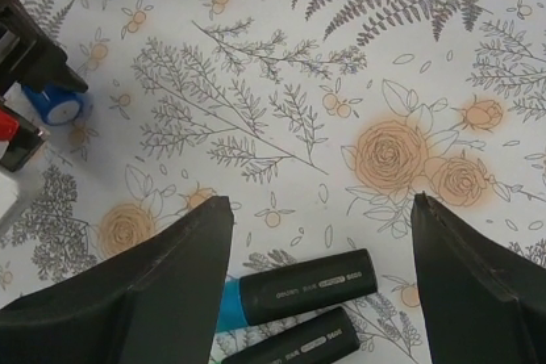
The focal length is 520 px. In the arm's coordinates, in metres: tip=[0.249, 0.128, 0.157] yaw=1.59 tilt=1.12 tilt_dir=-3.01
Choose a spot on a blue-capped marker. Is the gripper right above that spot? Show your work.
Blue-capped marker: at (303, 287)
Going straight down, the gripper lands at: (385, 234)
Gap right in the picture ≈ -0.043 m
Gap up in the picture ≈ -0.027 m
Picture right, in the arm's axes = (cos(yaw), sin(yaw)) = (cos(1.59), sin(1.59)) = (-0.019, 1.000)
Picture up, in the arm's axes = (-sin(yaw), cos(yaw)) = (-1.000, -0.019)
Move = gap right · picture right + gap up · picture up = -0.043 · (-0.019, 1.000) + (-0.027) · (-1.000, -0.019) = (0.028, -0.042) m
Goal = tip + move = (0.249, 0.128) + (0.028, -0.042) = (0.277, 0.086) m
Length of the move = √(0.028² + (-0.042)²) = 0.050 m
Lined up (within 0.02 m)? 0.050 ≥ 0.02, so no
